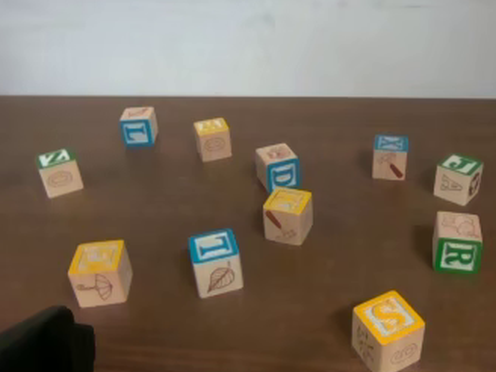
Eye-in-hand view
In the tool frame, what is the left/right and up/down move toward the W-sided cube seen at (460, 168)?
Right by 11.6 centimeters / down by 10.8 centimeters
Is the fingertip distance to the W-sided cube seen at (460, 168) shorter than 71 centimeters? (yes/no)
Yes
